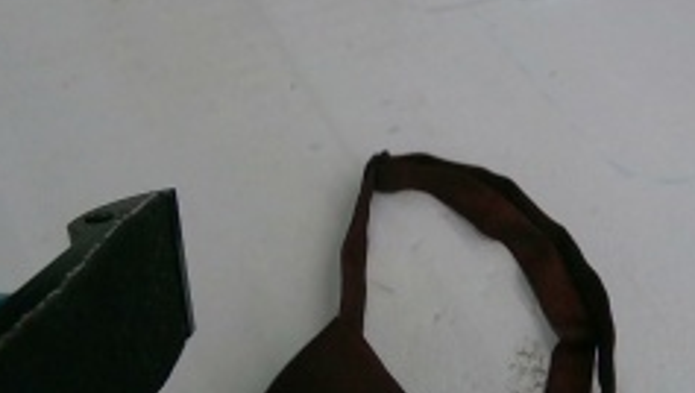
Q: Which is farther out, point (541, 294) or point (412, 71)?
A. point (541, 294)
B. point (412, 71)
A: B
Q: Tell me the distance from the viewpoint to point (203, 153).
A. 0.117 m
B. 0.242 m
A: B
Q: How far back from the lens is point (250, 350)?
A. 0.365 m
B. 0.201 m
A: B
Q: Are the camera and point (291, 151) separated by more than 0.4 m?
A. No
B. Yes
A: A
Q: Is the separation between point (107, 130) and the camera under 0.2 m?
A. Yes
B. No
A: B
